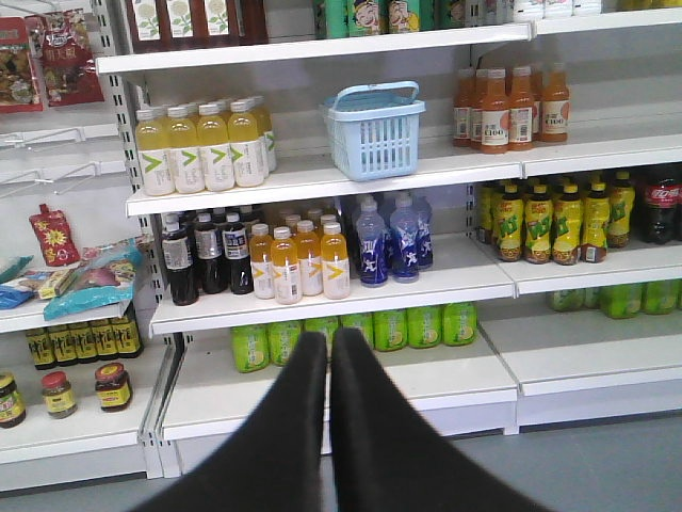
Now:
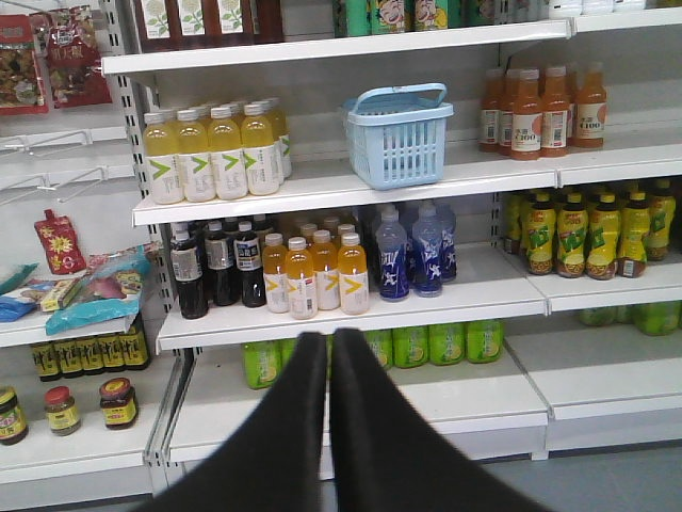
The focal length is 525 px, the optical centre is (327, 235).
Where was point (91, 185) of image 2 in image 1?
[84, 179]
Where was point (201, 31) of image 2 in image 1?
[190, 33]
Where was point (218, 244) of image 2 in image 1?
[208, 235]
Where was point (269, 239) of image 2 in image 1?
[255, 229]
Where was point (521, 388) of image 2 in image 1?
[493, 368]
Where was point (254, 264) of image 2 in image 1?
[241, 253]
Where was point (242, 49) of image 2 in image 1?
[228, 50]
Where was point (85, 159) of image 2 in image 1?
[79, 155]
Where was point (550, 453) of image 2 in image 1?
[521, 428]
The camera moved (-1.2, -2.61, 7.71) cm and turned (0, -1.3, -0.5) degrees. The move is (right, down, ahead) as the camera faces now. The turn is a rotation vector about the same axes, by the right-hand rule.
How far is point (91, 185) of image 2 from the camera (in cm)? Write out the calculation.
In image 1: (84, 179)
Lens distortion: small
Corrected for the turn = (84, 179) rotated by (0, 1.3, 0.5) degrees = (99, 178)
Disparity in x = 99 - 91 = 8 px, too small to triangulate
Estimated depth ~ 137.5 cm
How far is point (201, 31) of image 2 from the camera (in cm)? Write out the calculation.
In image 1: (190, 33)
Lens distortion: small
Corrected for the turn = (190, 33) rotated by (0, 1.3, 0.5) degrees = (204, 33)
Disparity in x = 204 - 201 = 3 px, too small to triangulate
Estimated depth ~ 100.2 cm
